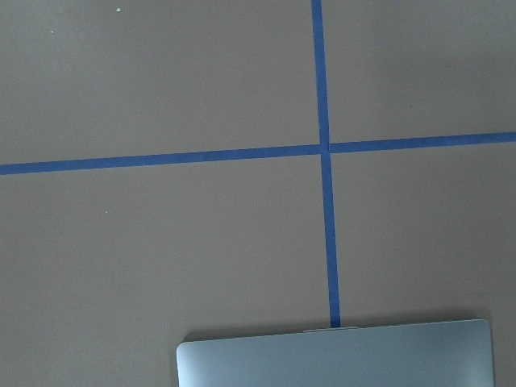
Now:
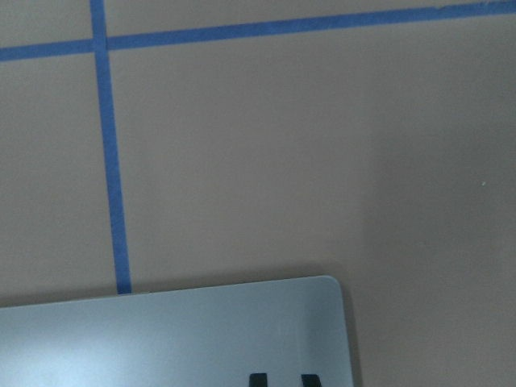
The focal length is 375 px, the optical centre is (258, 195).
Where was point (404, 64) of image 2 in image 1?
[495, 200]
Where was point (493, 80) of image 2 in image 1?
out of view
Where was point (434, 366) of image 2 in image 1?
out of view
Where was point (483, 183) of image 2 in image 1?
out of view
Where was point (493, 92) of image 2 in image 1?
out of view
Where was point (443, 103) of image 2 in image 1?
out of view
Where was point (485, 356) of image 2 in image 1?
out of view
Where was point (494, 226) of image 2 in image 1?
out of view
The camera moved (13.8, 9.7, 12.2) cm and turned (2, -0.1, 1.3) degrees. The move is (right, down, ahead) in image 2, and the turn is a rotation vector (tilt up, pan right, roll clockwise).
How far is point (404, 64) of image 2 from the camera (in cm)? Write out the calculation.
In image 1: (495, 200)
Lens distortion: small
With the camera's turn undone = (495, 200) rotated by (-2, 0.1, -1.3) degrees = (496, 208)
Disparity in y = 208 - 64 = 144 px
Pixels from centre = 208 - 195 = 13 px
Depth = (focal length · move down - pixels from centre · move ahead) / disparity = (375 · 9.7 - 13 · 12.2) / 144 = (3637.5 - 158.6) / 144 = 3478.9 / 144 = 24.2 cm
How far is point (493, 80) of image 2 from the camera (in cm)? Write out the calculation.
In image 1: out of view, so can't triangulate
Depth by eye ≈ 24.0 cm
